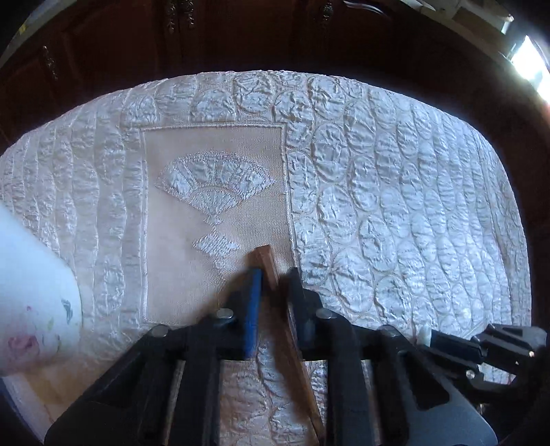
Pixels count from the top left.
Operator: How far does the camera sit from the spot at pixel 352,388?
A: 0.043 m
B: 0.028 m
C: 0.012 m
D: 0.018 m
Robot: A
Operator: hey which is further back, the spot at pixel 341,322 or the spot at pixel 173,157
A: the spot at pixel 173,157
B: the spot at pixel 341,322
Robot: A
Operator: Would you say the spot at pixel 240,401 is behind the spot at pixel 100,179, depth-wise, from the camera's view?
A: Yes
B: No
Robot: B
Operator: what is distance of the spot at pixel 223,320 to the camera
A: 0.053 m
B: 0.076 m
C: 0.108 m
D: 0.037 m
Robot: B
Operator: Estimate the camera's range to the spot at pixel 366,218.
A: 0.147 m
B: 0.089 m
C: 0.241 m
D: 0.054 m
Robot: A
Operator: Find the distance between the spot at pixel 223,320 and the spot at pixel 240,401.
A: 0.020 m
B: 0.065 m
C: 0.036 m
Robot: B
